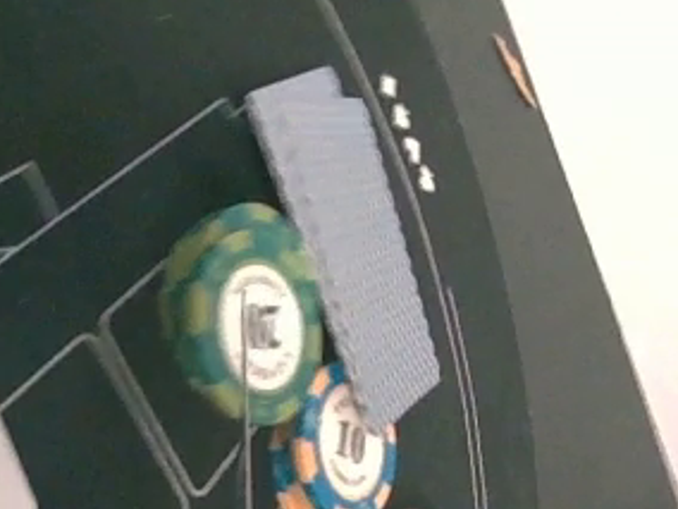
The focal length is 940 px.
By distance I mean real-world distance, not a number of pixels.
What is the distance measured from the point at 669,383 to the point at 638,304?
0.05 metres

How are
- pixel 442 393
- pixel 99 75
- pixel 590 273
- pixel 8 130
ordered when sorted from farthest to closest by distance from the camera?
1. pixel 590 273
2. pixel 442 393
3. pixel 99 75
4. pixel 8 130

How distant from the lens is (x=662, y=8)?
1.261ft

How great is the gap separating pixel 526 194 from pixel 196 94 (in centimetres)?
20.1

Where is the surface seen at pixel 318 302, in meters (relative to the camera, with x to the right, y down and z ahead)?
(-0.005, 0.011, 0.213)

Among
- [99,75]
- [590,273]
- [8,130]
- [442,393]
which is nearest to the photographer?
[8,130]

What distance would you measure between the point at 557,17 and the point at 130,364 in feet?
0.91

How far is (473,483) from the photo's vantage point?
11.96 inches

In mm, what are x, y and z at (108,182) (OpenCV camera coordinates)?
(-47, -14, 188)

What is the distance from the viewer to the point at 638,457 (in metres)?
0.46

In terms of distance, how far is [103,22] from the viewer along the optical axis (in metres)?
0.20

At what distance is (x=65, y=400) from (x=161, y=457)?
2.7cm

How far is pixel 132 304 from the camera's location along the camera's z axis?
18.6 centimetres

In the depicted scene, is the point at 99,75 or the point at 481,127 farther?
the point at 481,127

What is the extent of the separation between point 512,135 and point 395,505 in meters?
0.18

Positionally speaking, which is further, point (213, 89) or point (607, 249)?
point (607, 249)

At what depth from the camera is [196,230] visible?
194 millimetres

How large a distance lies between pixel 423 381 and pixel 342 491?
5.7cm

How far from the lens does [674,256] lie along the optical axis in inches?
17.24

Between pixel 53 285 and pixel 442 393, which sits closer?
pixel 53 285

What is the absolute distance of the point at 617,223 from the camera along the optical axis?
0.44m

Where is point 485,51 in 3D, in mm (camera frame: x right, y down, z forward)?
(54, -76, 376)

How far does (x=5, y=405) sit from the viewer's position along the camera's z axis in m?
0.15
